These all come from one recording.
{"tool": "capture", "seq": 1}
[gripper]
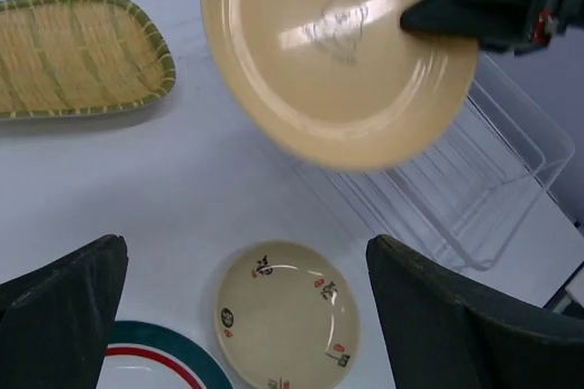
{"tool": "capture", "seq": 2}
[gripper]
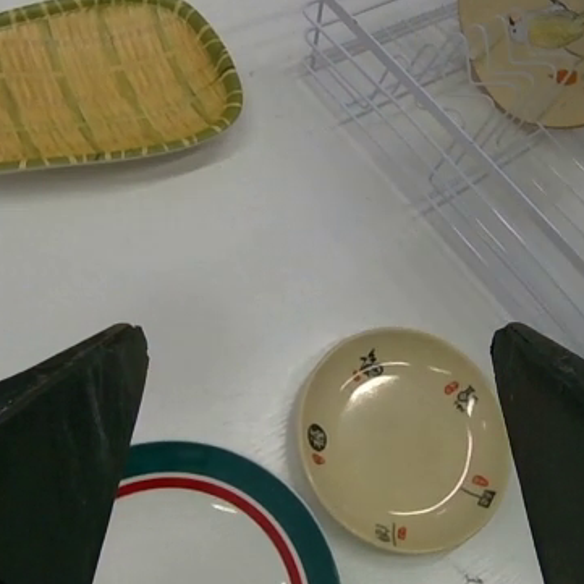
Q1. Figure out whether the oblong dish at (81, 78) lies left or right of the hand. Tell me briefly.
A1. Confirmed: left.

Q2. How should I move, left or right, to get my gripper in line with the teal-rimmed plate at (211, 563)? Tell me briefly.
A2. Left, as far as I can tell.

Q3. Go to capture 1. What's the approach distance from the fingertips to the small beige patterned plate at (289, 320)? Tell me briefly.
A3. 9.0cm along the approach axis.

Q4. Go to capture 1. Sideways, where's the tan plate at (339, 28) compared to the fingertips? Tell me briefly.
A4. Something like 5.8cm to the right.

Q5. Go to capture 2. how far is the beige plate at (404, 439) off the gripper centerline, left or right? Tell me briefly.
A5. My estimate is 4.8cm to the right.

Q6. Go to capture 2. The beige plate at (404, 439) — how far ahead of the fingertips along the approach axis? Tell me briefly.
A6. About 9.8cm.

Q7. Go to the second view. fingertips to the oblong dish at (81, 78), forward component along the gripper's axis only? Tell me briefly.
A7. Something like 34.5cm.

